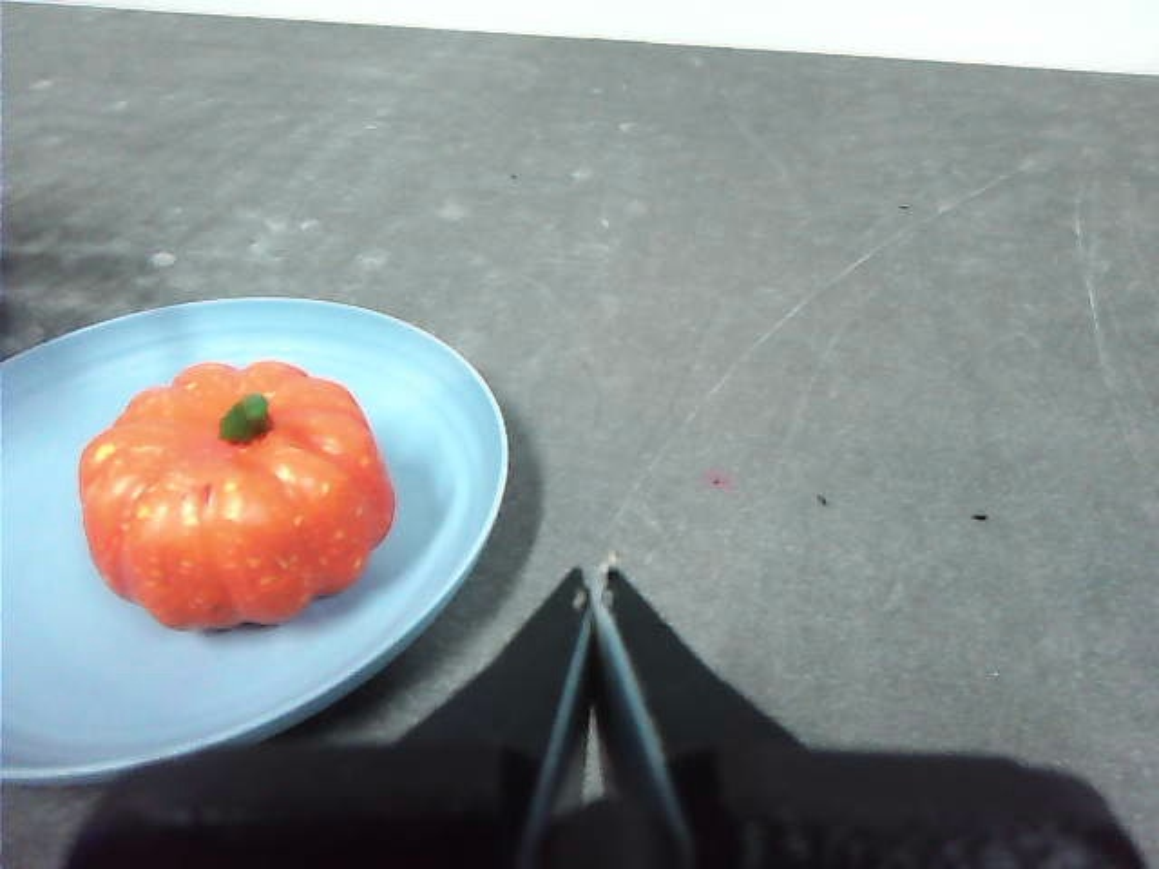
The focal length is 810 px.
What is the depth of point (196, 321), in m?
0.32
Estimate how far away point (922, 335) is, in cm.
36.3
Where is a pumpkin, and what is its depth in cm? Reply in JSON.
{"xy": [239, 493], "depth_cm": 20.5}
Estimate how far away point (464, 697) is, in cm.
8.7
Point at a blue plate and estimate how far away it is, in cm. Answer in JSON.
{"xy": [111, 692], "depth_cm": 22.2}
